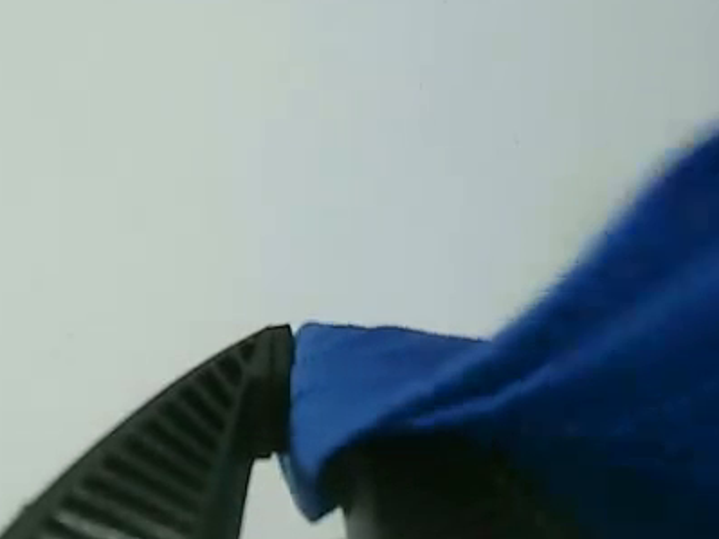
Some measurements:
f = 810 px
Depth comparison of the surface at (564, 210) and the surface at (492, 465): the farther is the surface at (564, 210).
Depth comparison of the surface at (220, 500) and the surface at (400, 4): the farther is the surface at (400, 4).
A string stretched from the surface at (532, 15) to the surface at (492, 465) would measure twenty-seven centimetres.
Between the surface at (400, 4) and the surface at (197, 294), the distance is sixteen centimetres.
